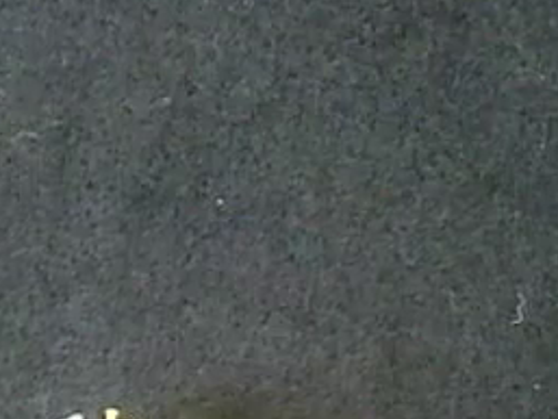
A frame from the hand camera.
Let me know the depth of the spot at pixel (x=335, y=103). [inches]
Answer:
6.2
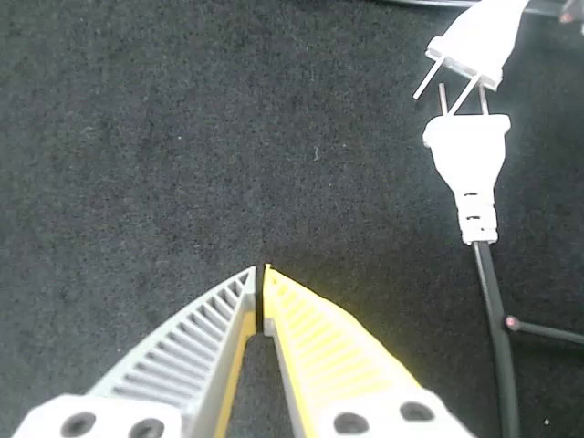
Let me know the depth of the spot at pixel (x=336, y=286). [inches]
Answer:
5.3
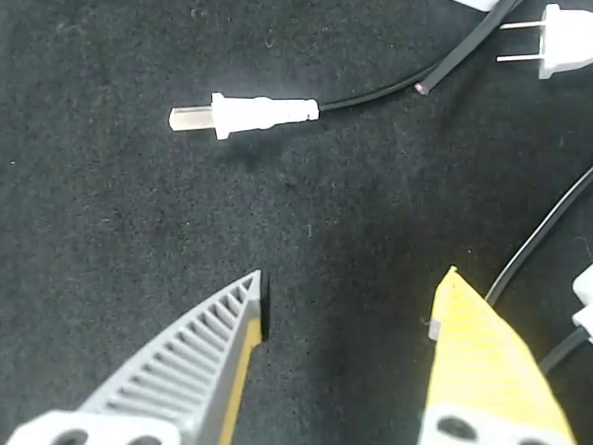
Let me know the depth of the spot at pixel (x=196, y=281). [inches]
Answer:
6.6
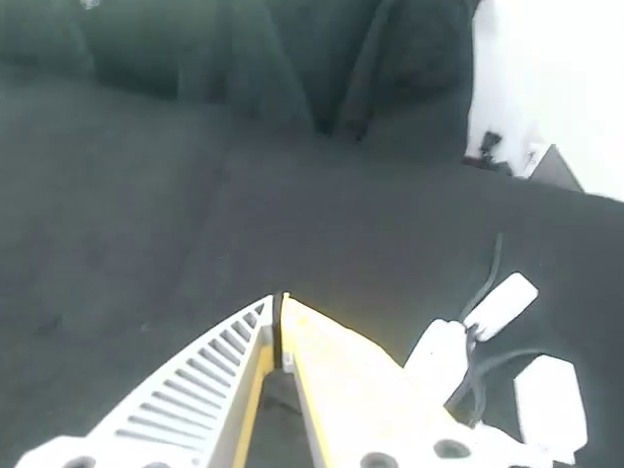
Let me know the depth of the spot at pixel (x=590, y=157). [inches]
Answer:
39.9
